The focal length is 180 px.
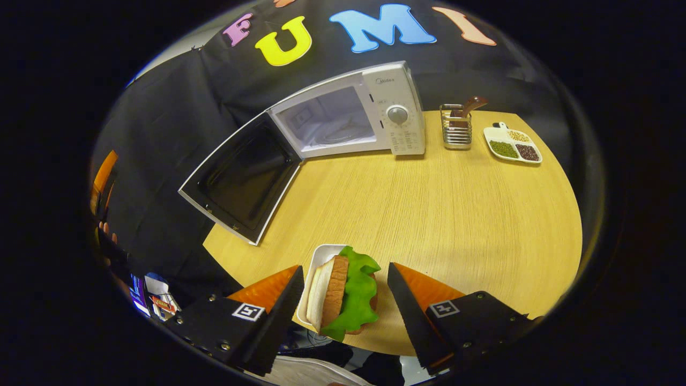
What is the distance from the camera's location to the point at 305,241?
343 mm

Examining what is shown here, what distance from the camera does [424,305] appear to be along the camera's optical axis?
0.242 feet

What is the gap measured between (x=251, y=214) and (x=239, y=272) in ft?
0.615

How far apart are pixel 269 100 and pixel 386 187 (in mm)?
802

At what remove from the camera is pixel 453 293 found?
0.080m

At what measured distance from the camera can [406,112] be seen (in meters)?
0.286

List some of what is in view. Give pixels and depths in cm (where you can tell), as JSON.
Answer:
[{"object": "wire utensil holder", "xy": [456, 126]}, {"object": "small white tray", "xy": [323, 257]}, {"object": "white microwave", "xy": [396, 112], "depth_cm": 29.2}, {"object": "round wooden table", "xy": [428, 214], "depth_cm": 27.4}]

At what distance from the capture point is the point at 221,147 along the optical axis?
29.8 cm

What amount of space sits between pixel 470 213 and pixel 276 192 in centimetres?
47.0

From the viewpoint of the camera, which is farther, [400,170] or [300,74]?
[300,74]

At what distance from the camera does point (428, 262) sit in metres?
0.220

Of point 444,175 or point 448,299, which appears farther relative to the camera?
point 444,175

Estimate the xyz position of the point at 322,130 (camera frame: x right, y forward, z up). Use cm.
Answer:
(-7.2, 52.5, 25.4)

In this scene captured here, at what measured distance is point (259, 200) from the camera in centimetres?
40.4

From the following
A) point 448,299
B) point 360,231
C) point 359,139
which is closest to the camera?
point 448,299

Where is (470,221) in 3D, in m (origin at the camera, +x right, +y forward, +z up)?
(0.211, 0.227, -0.046)

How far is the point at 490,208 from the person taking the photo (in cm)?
22.0

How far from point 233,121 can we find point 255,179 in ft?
2.785
